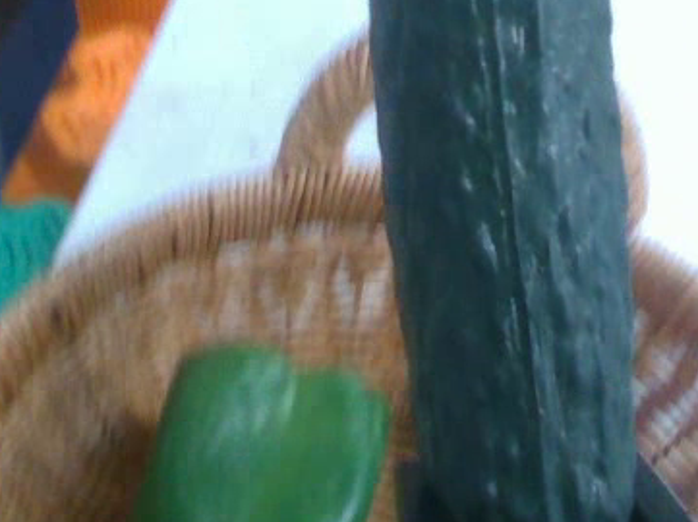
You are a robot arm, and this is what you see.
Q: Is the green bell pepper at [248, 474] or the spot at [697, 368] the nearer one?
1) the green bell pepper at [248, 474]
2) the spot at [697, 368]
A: 1) the green bell pepper at [248, 474]
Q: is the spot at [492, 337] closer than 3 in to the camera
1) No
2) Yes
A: 1) No
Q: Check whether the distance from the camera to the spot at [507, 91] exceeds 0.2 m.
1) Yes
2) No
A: 2) No
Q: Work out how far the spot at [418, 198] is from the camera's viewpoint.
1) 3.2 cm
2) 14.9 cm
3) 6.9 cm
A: 2) 14.9 cm
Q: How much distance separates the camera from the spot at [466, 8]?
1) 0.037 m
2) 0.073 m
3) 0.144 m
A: 3) 0.144 m
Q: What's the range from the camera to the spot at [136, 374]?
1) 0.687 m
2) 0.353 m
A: 2) 0.353 m
